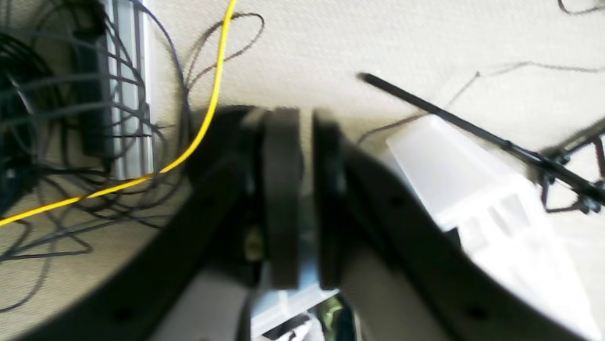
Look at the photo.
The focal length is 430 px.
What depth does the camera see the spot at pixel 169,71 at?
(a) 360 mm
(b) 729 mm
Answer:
(b)
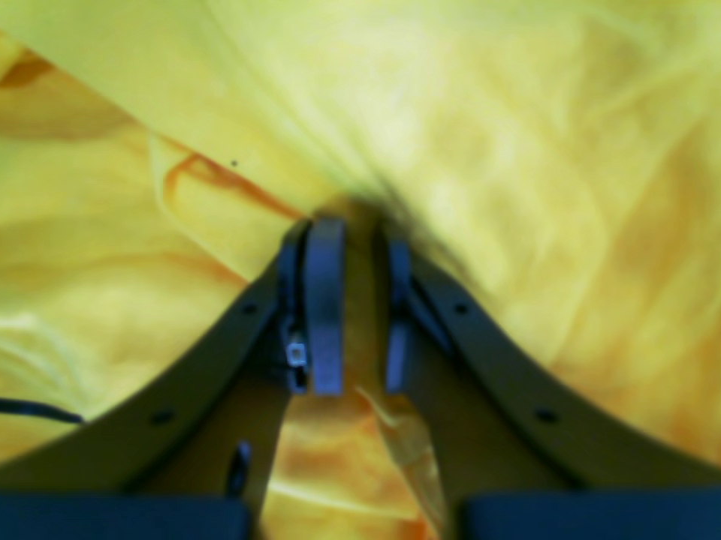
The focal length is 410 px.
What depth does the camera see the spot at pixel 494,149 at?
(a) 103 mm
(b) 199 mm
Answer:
(a)
